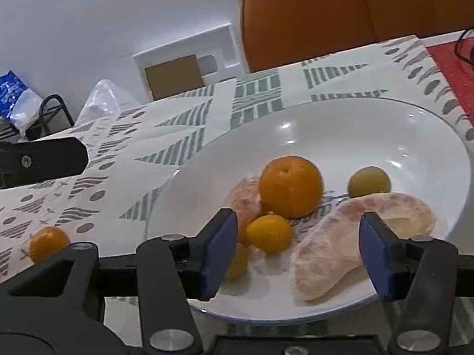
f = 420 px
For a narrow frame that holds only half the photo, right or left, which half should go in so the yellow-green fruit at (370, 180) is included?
right

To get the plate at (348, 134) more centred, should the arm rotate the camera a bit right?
yes

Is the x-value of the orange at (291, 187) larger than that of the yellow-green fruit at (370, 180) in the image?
no

